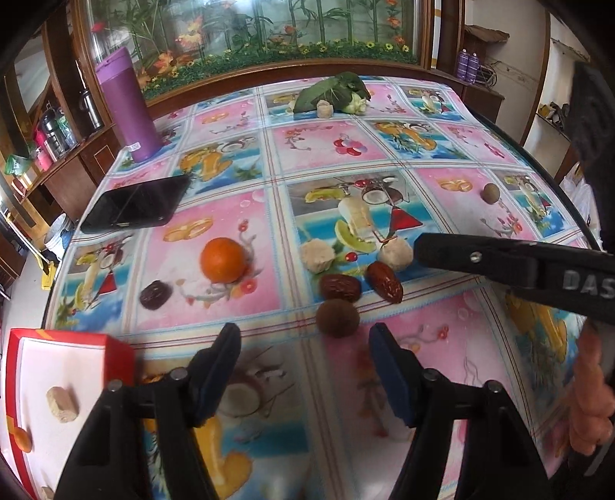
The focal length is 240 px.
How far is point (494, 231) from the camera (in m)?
0.18
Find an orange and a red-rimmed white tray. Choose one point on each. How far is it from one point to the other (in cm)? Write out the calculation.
Orange: at (223, 255), depth ≈ 15.1 cm
Red-rimmed white tray: at (112, 362), depth ≈ 10.0 cm
Offset across the image ≈ 9.2 cm
Depth offset = 15.1 - 10.0 = 5.1 cm
Total distance = sqrt(offset across the image^2 + depth offset^2) = sqrt(9.2^2 + 5.1^2) = 10.5 cm
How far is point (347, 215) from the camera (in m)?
0.20
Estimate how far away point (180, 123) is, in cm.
37.1
